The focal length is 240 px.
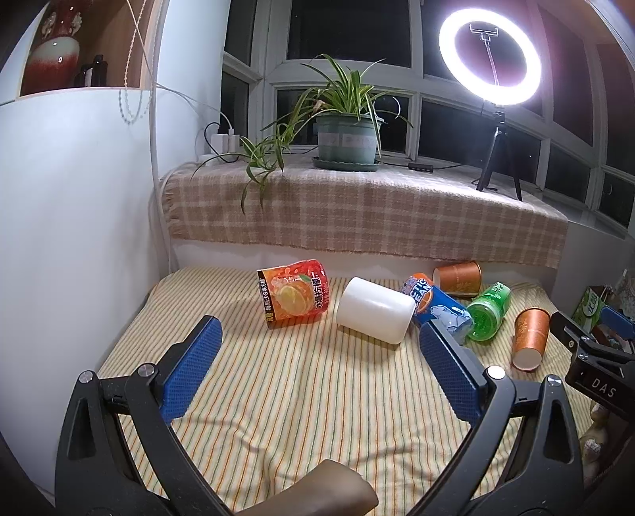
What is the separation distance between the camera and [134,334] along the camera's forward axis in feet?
0.972

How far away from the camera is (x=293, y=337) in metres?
0.335

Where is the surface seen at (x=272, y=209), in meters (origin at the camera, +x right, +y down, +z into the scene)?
(-0.080, -0.075, 0.423)

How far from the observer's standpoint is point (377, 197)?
0.397 m

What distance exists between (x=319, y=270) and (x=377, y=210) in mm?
151

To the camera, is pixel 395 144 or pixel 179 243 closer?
pixel 179 243

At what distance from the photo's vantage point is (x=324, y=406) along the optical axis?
0.772 ft

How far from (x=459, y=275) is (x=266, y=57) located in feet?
3.832

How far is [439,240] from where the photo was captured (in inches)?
16.47

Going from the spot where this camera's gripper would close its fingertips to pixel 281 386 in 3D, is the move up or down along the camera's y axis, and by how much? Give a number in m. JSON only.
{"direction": "down", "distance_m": 0.126}

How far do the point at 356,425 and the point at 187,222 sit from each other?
460 millimetres

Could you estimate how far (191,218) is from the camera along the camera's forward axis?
0.444 meters

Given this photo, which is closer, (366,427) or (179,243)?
(366,427)

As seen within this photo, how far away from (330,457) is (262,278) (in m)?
0.242

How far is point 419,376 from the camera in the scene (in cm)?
26.7

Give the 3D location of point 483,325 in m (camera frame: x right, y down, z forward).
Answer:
(0.250, 0.112, 0.298)

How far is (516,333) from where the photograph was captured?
27.6 centimetres

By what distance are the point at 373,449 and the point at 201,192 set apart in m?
0.480

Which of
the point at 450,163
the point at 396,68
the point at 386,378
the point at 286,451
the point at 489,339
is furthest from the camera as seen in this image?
the point at 450,163

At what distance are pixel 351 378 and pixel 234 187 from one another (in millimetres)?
359

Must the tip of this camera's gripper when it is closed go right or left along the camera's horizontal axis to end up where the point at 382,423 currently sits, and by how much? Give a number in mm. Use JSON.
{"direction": "right", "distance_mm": 71}

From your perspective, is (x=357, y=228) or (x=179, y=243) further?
(x=179, y=243)

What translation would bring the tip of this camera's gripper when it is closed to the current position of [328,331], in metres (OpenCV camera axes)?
(0.016, 0.082, 0.216)

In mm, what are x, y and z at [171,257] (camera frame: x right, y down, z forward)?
(-329, 13, 479)

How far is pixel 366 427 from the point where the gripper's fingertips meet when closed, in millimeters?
180

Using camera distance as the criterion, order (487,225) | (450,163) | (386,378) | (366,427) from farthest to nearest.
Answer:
(450,163) → (487,225) → (386,378) → (366,427)

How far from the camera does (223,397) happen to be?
23.2 centimetres
